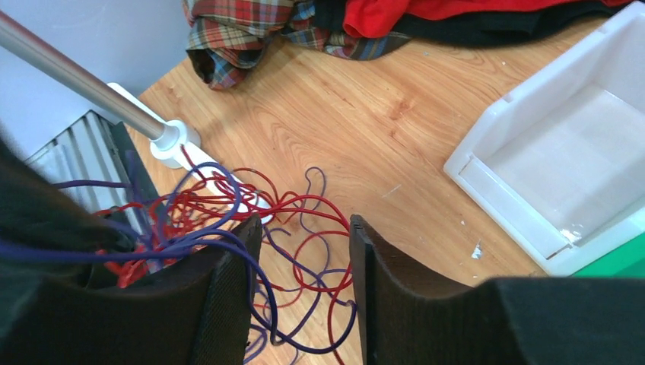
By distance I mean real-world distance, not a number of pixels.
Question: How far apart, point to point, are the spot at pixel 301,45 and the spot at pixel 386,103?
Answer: Roughly 150 millimeters.

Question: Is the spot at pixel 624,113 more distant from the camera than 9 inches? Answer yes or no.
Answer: Yes

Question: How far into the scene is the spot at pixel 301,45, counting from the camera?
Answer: It's roughly 433 millimeters from the lens.

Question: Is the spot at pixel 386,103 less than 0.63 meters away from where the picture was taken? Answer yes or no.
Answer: Yes

